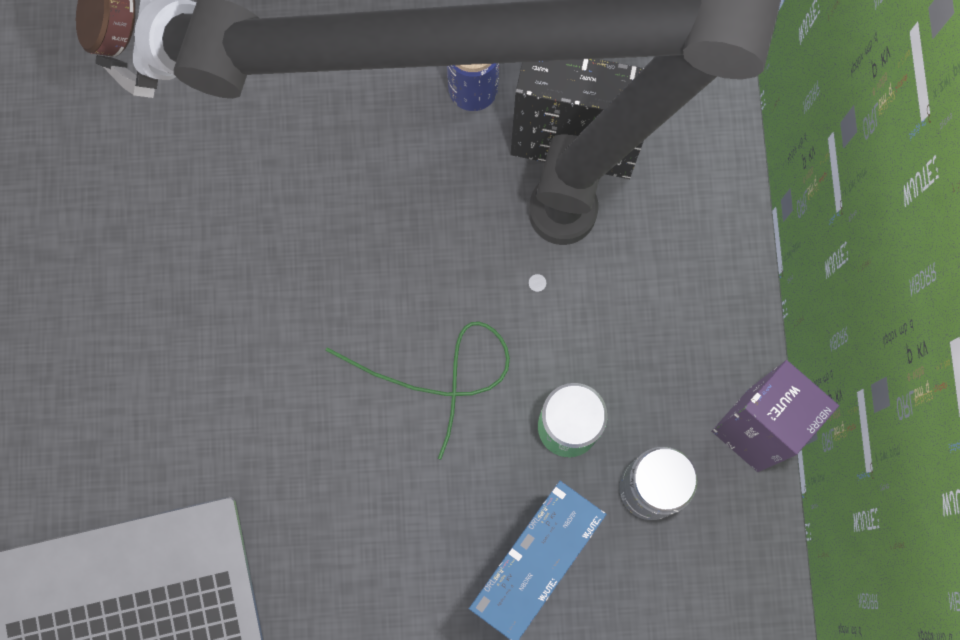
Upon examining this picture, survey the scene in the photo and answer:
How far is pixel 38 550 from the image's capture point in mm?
1571

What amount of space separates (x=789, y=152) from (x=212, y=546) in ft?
3.99

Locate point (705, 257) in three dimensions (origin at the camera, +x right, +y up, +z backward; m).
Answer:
(0.280, 0.078, -1.659)

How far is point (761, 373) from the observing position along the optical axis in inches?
64.16

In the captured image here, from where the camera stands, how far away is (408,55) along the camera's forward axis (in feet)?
3.75

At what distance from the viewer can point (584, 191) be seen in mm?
1488

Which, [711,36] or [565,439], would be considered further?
[565,439]

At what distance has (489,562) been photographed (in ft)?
5.19

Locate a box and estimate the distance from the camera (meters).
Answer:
(537, 561), 1.377 meters

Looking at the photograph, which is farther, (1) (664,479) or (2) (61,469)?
(2) (61,469)

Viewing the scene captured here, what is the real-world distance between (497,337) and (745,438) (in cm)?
32.4

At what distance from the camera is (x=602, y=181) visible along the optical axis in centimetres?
167.9

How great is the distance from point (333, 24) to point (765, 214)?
28.03 inches

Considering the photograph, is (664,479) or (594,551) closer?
(664,479)

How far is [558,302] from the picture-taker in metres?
1.65

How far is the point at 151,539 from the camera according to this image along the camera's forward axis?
5.165ft

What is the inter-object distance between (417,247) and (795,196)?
84.6cm

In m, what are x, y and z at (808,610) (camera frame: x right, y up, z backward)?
(0.386, -0.341, -1.572)
